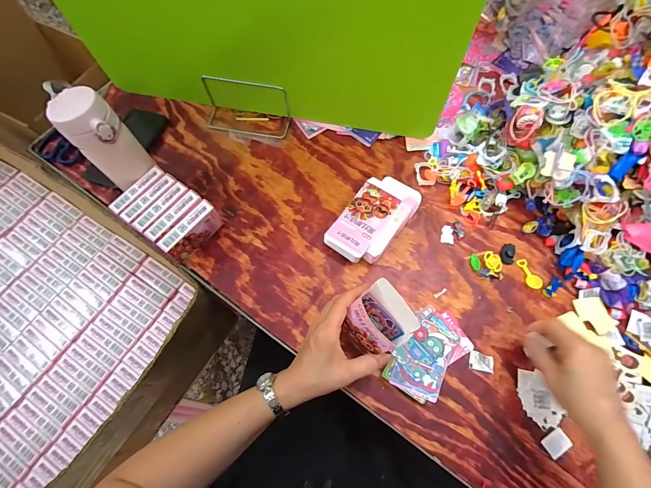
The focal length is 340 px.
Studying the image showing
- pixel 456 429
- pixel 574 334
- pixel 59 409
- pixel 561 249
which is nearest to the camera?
pixel 574 334

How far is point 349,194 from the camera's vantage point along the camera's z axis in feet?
1.881

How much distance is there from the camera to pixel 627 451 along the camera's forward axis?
0.312 meters

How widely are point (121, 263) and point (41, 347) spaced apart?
0.203 metres

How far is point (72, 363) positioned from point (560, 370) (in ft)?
2.465

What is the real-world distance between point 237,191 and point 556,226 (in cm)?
51.5

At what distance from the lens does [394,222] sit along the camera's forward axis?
515 millimetres

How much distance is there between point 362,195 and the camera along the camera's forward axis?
1.759 feet

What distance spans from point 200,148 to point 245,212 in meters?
0.162

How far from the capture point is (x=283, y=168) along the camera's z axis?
0.593 metres

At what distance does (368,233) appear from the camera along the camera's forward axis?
1.673 feet

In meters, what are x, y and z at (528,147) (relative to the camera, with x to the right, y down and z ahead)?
(0.309, -0.148, 0.515)

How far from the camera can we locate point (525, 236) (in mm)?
536

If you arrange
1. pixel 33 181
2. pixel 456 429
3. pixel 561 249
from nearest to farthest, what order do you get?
pixel 456 429
pixel 561 249
pixel 33 181

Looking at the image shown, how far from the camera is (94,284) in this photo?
649mm

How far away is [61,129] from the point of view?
40.3 centimetres

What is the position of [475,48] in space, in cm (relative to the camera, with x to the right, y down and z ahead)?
(29.9, -39.1, 67.6)

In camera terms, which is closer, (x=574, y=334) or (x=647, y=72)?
(x=574, y=334)

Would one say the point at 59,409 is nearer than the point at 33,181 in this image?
Yes

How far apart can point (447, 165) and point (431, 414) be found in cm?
38.2

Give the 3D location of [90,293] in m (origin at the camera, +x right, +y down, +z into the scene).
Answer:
(-0.449, 0.095, 0.647)

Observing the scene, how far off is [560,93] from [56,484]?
861mm

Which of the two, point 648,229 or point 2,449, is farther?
point 2,449
